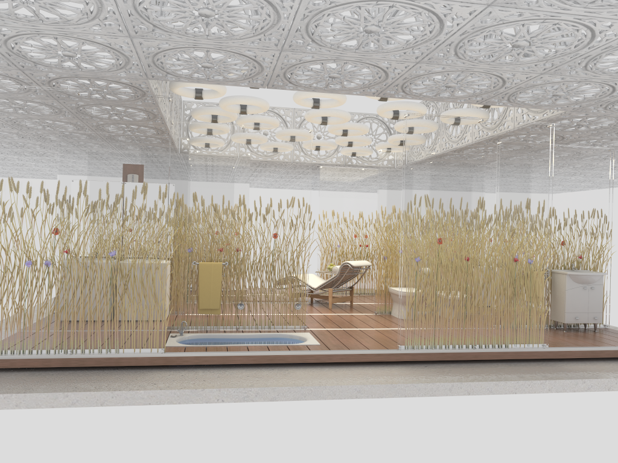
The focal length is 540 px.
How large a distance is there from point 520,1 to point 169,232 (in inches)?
184

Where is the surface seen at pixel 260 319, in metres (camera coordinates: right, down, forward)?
(-0.62, 1.12, 6.83)

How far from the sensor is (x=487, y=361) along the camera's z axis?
20.3ft

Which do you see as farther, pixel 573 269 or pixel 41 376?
pixel 573 269

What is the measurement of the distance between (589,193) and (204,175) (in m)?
5.42

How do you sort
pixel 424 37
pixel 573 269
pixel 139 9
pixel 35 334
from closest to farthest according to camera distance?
1. pixel 139 9
2. pixel 424 37
3. pixel 35 334
4. pixel 573 269

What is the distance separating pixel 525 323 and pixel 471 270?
0.91m

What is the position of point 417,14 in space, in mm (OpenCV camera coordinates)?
(750, -1498, 3684)

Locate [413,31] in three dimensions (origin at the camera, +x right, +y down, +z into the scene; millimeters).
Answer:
(791, -1511, 4042)

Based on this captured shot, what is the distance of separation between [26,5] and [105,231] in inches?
88.2

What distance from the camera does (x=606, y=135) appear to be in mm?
7804

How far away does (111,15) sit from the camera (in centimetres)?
384

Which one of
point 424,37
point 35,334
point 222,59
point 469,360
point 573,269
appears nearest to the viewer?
point 424,37

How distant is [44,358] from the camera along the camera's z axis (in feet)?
17.1

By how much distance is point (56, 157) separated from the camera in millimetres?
5212

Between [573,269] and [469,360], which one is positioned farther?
[573,269]

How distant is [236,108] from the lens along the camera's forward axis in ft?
25.7

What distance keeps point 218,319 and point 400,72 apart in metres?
3.71

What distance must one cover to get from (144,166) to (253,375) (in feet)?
7.74

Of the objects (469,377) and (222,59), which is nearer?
(222,59)

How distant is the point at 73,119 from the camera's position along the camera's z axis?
206 inches

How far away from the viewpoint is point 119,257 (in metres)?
5.32

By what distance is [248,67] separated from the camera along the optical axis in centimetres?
503
